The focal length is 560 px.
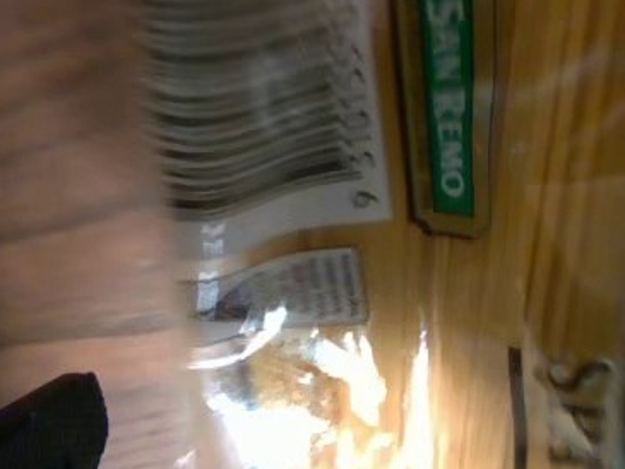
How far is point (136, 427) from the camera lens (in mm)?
158

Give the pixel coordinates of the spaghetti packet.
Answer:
[545,168]

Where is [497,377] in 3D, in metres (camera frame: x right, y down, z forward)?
(0.025, 0.019, 0.072)

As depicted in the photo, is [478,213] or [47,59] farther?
[47,59]

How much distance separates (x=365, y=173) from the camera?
0.222 ft

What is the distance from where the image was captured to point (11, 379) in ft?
0.524

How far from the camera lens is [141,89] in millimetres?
119

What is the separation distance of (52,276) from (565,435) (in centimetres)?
12.0

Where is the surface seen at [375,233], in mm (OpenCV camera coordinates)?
(8, 0, 70)

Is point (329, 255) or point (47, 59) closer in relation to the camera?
point (329, 255)

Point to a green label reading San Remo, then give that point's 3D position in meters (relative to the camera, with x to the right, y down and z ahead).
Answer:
[446,100], at (0.016, -0.016, 0.062)

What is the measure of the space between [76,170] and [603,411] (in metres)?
0.114

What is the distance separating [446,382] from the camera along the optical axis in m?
0.075

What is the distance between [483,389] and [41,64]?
0.350 feet

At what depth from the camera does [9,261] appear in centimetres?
14.4

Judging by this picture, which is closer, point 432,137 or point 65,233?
point 432,137

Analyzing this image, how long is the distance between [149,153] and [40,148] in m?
0.025

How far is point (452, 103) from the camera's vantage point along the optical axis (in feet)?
0.205

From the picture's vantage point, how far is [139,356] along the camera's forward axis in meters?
0.148
